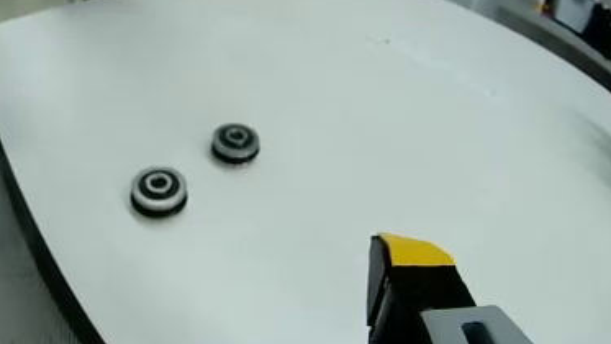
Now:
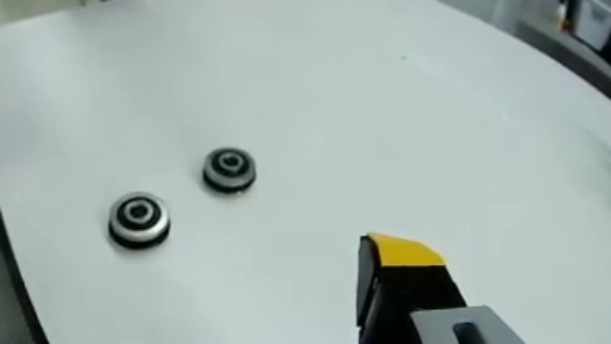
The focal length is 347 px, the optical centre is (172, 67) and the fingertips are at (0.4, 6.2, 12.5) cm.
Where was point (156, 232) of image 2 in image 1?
[176, 201]
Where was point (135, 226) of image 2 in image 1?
[156, 196]
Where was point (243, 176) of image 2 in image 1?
[248, 148]
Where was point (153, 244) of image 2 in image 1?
[173, 213]
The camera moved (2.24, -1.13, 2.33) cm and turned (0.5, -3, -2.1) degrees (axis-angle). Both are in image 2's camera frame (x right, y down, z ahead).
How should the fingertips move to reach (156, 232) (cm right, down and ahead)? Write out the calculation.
Same point in image 1: (176, 201)
Lens distortion: large, but it mostly cancels out here
With the camera's turn undone = (176, 201) rotated by (-0.5, 3, 2.1) degrees = (189, 205)
Parallax in x = 189 - 156 = 33 px
Pixels from centre = 189 - 172 = 17 px
Depth = (focal length · move right - pixels from centre · move ahead) / parallax = (347 · 2.24 - 17 · 2.33) / 33 = (777.28 - 39.61) / 33 = 737.67 / 33 = 22.4 cm
Right of the camera ≈ -1.1 cm
Down from the camera ≈ 11.7 cm
From the fingertips = (right, down, depth) - fingertips = (-1.1, 11.7, 22.4) - (0.4, 6.2, 12.5) = (-1.5, 5.5, 9.9) cm
Between the fingers? no
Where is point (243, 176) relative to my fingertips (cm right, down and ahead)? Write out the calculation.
Same point in image 1: (248, 148)
Lens distortion: small
With the camera's turn undone = (248, 148) rotated by (-0.5, 3, 2.1) degrees = (264, 155)
Parallax in x = 264 - 243 = 21 px
Pixels from centre = 264 - 172 = 92 px
Depth = (focal length · move right - pixels from centre · move ahead) / parallax = (347 · 2.24 - 92 · 2.33) / 21 = (777.28 - 214.36) / 21 = 562.92 / 21 = 26.8 cm
Right of the camera ≈ 5.7 cm
Down from the camera ≈ 8.8 cm
From the fingertips = (right, down, depth) - fingertips = (5.7, 8.8, 26.8) - (0.4, 6.2, 12.5) = (5.3, 2.6, 14.3) cm
Between the fingers? no
